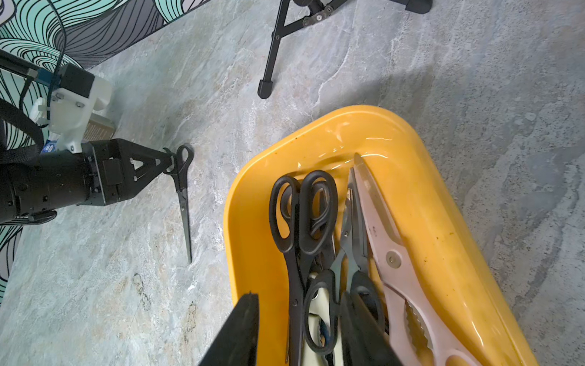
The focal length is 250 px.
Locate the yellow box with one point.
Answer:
[432, 222]

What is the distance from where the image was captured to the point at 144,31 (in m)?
0.52

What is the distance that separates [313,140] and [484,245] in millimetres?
137

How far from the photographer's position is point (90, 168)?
10.61 inches

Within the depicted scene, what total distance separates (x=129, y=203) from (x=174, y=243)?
127 millimetres

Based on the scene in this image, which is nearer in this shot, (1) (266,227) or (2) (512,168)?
(2) (512,168)

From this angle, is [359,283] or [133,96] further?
[133,96]

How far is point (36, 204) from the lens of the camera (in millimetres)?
243

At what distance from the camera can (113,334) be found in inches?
14.22

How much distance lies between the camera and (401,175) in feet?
0.66

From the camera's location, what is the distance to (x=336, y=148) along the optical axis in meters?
0.21

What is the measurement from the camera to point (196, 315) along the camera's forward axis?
0.977ft

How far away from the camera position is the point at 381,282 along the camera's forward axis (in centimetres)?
19.1

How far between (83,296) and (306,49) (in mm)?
486

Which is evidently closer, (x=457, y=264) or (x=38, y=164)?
(x=457, y=264)

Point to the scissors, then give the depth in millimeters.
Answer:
(302, 214), 215 millimeters

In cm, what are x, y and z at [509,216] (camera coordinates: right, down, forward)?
(14.7, 2.0, 17.0)

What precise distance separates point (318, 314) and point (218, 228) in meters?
0.16

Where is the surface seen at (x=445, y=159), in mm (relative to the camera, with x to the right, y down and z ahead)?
(119, -18, 193)
